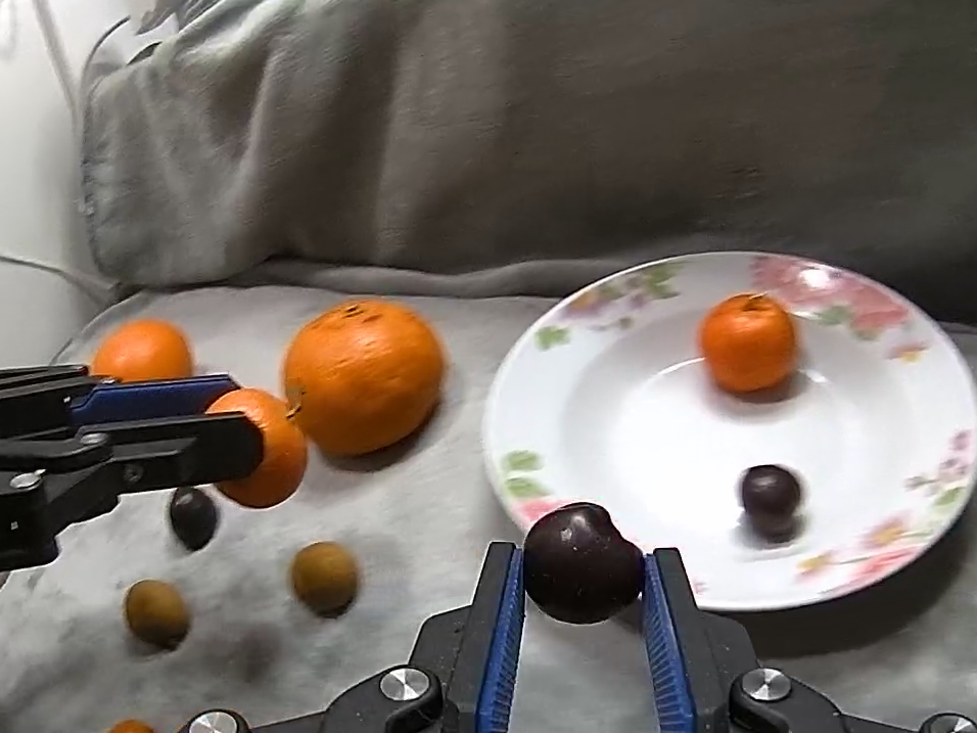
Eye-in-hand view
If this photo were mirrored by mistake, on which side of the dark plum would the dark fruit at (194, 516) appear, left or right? right
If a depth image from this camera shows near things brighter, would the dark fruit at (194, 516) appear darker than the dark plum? yes
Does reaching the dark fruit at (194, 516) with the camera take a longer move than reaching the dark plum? yes
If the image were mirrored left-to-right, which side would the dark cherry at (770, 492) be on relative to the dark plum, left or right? left
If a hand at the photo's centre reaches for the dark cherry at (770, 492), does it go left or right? right
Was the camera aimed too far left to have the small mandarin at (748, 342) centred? yes
